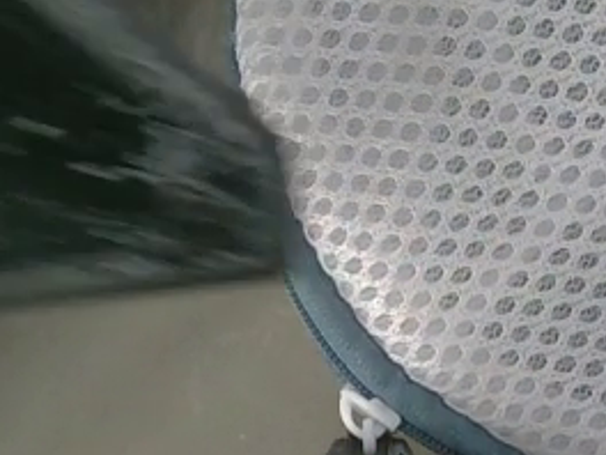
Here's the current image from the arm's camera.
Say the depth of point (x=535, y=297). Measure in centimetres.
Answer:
12.5
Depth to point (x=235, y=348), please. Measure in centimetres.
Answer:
32.4
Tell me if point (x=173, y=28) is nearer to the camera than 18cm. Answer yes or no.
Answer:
No
